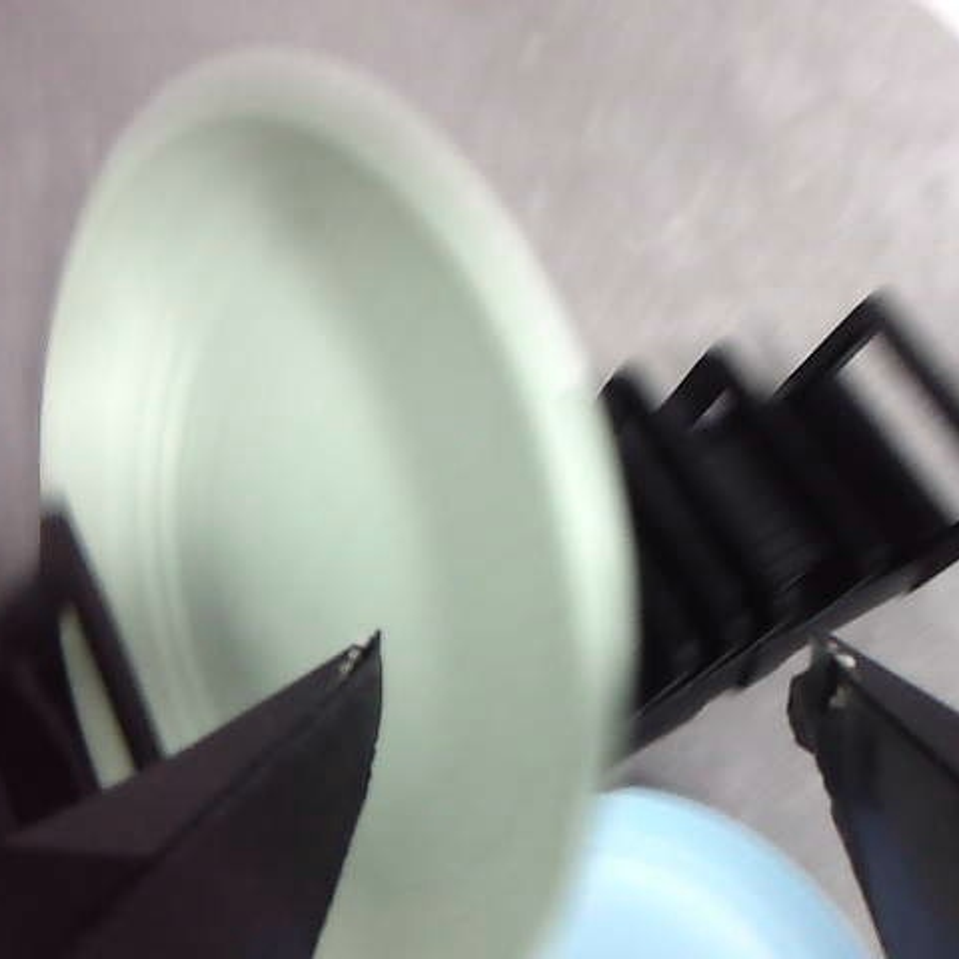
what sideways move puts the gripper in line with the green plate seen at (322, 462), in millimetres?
64 millimetres left
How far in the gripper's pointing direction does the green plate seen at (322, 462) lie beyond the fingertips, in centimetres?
Roughly 8.5 centimetres
